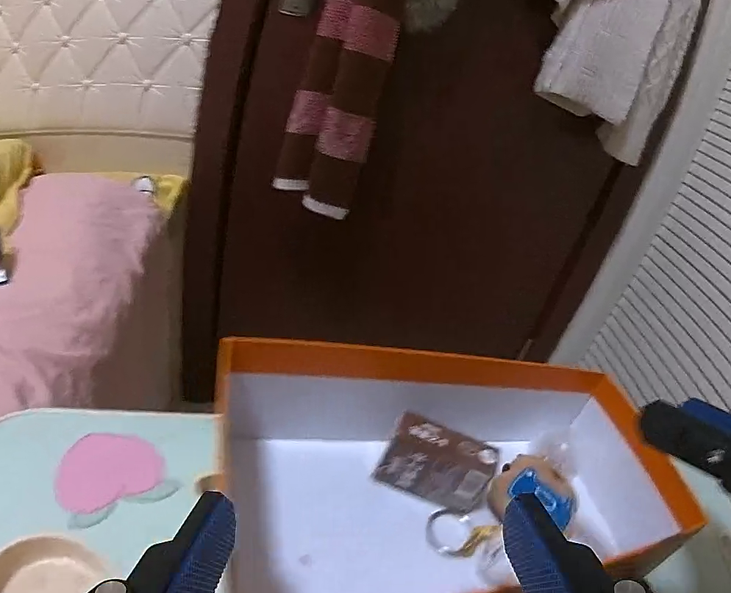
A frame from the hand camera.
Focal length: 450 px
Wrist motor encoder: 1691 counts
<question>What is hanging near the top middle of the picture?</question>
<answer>It is a striped knitted piece that looks like a scarf.</answer>
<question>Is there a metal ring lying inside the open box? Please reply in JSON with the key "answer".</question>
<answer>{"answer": "yes"}</answer>
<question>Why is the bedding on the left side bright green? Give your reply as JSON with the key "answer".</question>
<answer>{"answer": "The bedding on the left isn't bright green; it is mostly pink, with some yellow."}</answer>
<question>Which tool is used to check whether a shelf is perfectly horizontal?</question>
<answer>A spirit level</answer>
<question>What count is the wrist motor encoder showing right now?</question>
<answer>The wrist motor encoder is showing 1691 counts.</answer>
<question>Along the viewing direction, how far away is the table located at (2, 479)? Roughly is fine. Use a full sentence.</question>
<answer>The distance between the lens and the table located at (2, 479) is 6 in.</answer>
